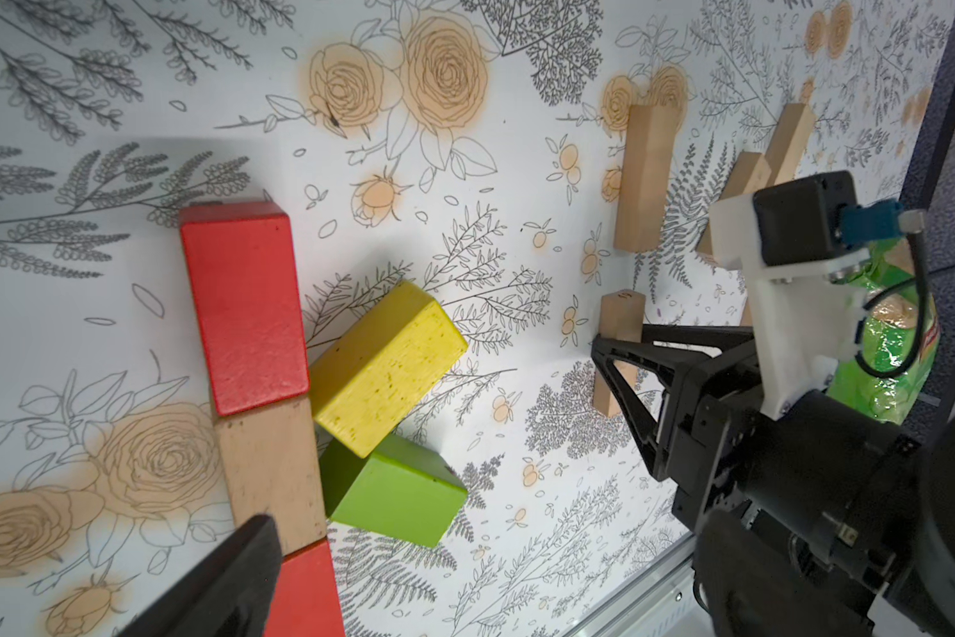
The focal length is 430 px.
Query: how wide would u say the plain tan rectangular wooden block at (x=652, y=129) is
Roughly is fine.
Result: 1 inch
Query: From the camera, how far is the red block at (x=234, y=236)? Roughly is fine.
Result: 5 inches
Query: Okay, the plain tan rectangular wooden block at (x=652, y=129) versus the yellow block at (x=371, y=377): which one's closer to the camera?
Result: the yellow block
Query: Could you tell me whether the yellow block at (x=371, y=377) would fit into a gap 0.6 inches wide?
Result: no
